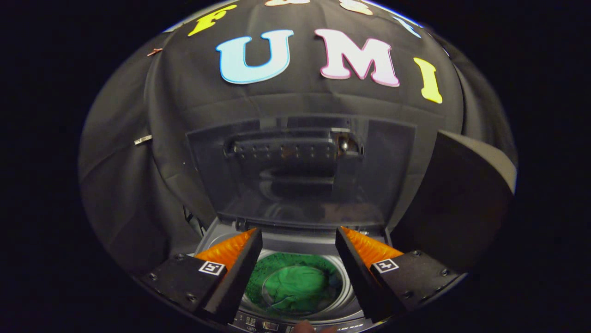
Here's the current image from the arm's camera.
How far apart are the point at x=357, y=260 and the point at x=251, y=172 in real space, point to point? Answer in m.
Looks like 0.188 meters.
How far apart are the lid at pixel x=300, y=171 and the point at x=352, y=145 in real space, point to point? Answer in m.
Looks like 0.079 meters.
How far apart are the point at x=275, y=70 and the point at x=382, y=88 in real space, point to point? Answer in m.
Looks like 0.428 meters.
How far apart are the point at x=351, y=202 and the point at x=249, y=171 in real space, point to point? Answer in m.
Looks like 0.167 meters.
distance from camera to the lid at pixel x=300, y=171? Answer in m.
Around 0.204 meters.
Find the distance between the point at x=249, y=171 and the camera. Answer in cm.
I'd say 21.8 centimeters.
